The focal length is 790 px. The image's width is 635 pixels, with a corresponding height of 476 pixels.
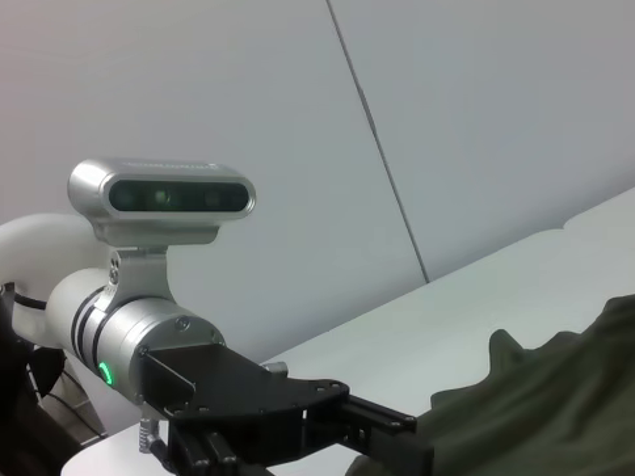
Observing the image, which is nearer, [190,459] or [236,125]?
[190,459]

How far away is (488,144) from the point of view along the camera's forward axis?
3.032 ft

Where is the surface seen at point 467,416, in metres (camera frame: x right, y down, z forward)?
(0.111, 0.133, 0.584)

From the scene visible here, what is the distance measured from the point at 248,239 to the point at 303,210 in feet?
0.23

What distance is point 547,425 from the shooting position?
0.54m

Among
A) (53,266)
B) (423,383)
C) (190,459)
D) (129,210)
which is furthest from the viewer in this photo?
(423,383)

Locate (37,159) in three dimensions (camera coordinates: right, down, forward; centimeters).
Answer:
(-27.8, -7.8, 80.8)

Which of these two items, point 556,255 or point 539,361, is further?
point 556,255

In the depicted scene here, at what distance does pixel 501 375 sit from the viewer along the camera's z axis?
0.61 meters

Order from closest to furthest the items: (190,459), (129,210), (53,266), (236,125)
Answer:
1. (190,459)
2. (129,210)
3. (53,266)
4. (236,125)

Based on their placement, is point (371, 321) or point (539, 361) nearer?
point (539, 361)

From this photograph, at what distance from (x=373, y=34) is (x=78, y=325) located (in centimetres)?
51.0

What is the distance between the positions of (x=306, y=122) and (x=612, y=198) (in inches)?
15.04

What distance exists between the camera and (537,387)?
583mm

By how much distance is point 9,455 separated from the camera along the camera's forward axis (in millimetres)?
1908

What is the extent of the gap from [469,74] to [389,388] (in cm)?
38.3

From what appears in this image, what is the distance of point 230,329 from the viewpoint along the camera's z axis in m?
0.91

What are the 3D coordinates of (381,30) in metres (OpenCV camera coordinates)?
(0.068, -0.220, 0.858)

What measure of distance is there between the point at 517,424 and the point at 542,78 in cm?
50.2

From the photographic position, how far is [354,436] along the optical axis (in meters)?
0.38

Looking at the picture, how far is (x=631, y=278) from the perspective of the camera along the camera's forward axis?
727 millimetres

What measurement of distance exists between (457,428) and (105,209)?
0.31m

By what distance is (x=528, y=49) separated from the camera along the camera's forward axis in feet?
2.97
